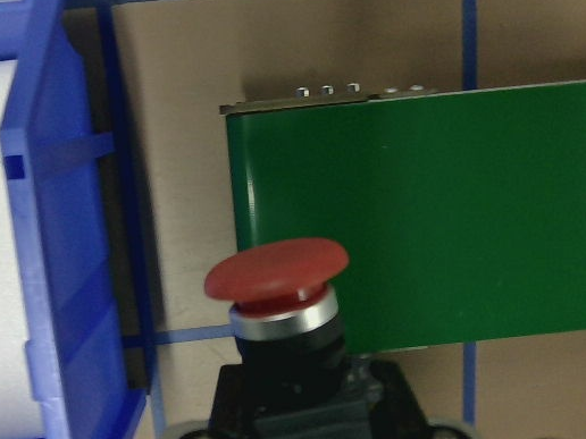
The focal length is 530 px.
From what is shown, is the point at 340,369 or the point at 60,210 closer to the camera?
the point at 340,369

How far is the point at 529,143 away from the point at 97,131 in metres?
0.273

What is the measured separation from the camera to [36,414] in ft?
1.175

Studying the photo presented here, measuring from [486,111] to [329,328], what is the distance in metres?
0.206

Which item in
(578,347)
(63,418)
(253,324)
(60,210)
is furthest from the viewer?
(578,347)

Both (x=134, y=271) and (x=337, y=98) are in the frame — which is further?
(x=134, y=271)

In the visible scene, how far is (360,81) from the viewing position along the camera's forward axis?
357mm

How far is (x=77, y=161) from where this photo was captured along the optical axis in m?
0.285

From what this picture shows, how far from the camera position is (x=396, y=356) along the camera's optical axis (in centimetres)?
40.6

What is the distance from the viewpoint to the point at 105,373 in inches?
13.34

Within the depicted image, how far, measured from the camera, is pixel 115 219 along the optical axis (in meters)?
0.365

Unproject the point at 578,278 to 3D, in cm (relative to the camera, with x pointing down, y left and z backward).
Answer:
(3.6, -17.4, -32.8)

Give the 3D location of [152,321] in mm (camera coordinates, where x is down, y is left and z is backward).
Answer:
(75, 103, -385)

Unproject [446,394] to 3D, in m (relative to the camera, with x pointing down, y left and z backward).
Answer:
(0.135, -0.119, -0.416)

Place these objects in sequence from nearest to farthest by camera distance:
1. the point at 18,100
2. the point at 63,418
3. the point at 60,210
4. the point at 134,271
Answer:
1. the point at 18,100
2. the point at 63,418
3. the point at 60,210
4. the point at 134,271

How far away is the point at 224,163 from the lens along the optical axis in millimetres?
363

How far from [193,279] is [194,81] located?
140mm

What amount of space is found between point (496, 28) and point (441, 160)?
0.392 ft

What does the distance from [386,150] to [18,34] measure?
0.219 metres

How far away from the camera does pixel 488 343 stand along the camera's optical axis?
409 mm

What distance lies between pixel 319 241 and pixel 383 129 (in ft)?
0.504

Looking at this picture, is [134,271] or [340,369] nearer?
[340,369]

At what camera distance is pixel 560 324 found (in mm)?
333
